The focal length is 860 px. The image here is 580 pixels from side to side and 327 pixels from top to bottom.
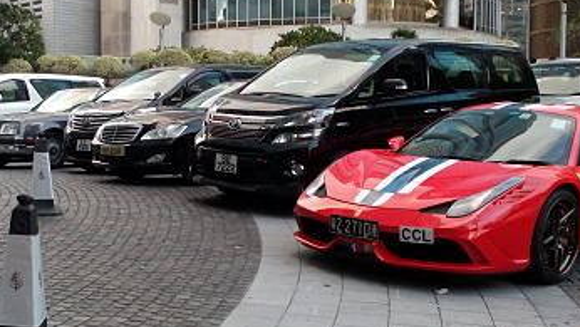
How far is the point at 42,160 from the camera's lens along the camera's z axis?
9.25 metres

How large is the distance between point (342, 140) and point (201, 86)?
485 cm

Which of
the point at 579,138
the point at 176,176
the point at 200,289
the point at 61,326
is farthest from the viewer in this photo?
the point at 176,176

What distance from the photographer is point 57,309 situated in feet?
18.0

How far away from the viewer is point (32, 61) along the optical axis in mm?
57487

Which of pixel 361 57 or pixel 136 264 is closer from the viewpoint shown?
pixel 136 264

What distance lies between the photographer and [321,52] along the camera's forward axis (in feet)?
35.7

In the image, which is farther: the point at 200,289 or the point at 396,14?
the point at 396,14

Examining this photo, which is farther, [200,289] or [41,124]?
[41,124]

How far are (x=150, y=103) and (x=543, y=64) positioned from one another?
6452 mm

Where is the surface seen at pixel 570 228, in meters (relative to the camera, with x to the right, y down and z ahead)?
(2.17, 0.51, 6.81)

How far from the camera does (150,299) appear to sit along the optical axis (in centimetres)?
581

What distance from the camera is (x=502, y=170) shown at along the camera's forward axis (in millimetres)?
6688

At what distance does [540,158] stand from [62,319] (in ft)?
12.9

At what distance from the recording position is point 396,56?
10251 millimetres

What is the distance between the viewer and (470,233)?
6.05 metres

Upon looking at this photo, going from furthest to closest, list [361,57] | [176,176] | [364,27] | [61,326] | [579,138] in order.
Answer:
[364,27]
[176,176]
[361,57]
[579,138]
[61,326]

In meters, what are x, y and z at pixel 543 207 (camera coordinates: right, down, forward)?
(1.86, 0.32, 6.45)

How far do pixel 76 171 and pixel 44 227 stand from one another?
6.02 metres

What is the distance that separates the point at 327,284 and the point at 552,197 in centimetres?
180

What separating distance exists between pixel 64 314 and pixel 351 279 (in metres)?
2.26

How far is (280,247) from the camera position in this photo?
307 inches

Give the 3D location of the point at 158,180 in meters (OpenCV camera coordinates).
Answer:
(-2.01, 0.26, 13.05)
